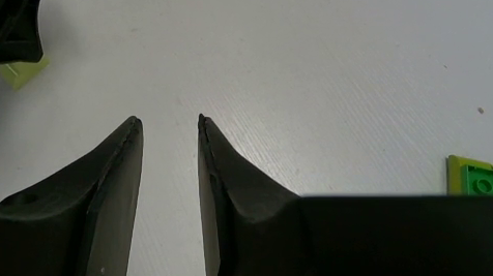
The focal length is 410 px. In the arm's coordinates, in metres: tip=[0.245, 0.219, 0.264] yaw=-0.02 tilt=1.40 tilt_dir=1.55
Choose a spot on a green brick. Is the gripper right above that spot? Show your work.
Green brick: at (480, 181)
Going straight down, the gripper lands at: (183, 234)
Error right in the picture ≈ 0.260 m
Error up in the picture ≈ 0.038 m
Picture right, in the arm's axes = (cos(yaw), sin(yaw)) = (cos(-0.02), sin(-0.02)) = (1.000, -0.020)
Picture up, in the arm's axes = (-sin(yaw), cos(yaw)) = (0.020, 1.000)
Move = error right × picture right + error up × picture up = 0.260 × (1.000, -0.020) + 0.038 × (0.020, 1.000) = (0.261, 0.033) m
New position = tip + move = (0.245, 0.219) + (0.261, 0.033) = (0.506, 0.252) m
Distance to move = √(0.261² + 0.033²) = 0.263 m
Lined up (within 0.02 m)? 0.263 ≥ 0.02, so no
